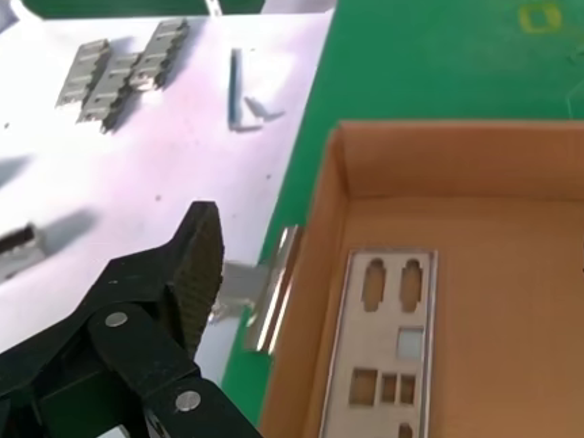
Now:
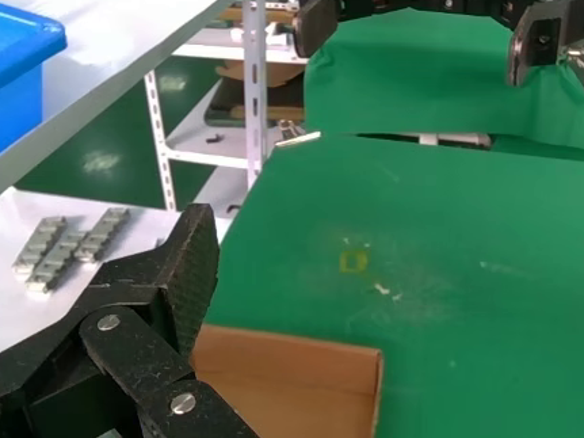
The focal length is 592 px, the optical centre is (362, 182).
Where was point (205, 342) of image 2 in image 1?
[366, 145]
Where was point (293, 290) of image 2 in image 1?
[463, 68]
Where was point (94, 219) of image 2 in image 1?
[144, 37]
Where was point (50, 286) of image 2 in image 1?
[109, 125]
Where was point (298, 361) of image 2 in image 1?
[527, 160]
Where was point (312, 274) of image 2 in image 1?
[484, 43]
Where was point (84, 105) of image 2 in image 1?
out of view
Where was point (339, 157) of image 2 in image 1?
out of view
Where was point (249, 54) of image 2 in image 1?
out of view
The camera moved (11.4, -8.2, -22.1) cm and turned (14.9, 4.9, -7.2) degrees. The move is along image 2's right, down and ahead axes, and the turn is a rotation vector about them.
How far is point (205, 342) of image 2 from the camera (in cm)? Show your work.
Match in image 1: (366, 145)
Lens distortion: small
Without the rotation = (366, 145) rotated by (-14.9, -4.9, 7.2) degrees = (310, 298)
Disparity in x = 310 - 205 = 105 px
Pixels from centre = 310 - 362 = -52 px
Depth = (focal length × move right - pixels from centre × move ahead) / disparity = (592 × 11.4 - (-52) × (-22.1)) / 105 = (6748.8 - 1149.2) / 105 = 5599.6 / 105 = 53.3 cm
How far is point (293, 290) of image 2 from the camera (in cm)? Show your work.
Match in image 1: (463, 68)
Lens distortion: small
Without the rotation = (463, 68) rotated by (-14.9, -4.9, 7.2) degrees = (414, 234)
Disparity in x = 414 - 293 = 121 px
Pixels from centre = 414 - 362 = 52 px
Depth = (focal length × move right - pixels from centre × move ahead) / disparity = (592 × 11.4 - 52 × (-22.1)) / 121 = (6748.8 - (-1149.2)) / 121 = 7898 / 121 = 65.3 cm
